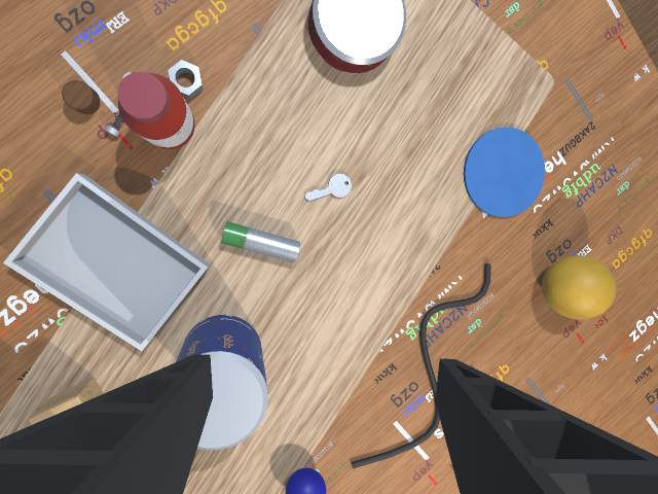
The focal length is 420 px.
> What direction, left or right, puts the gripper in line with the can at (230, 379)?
It's left for the can at (230, 379).
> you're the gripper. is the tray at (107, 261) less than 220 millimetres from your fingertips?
No.
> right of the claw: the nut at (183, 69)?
No.
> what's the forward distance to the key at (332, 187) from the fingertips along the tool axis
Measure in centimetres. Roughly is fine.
32 centimetres.
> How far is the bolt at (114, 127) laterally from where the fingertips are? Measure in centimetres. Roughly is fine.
18 centimetres left.
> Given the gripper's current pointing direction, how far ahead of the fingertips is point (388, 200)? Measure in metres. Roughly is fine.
0.33 metres ahead.
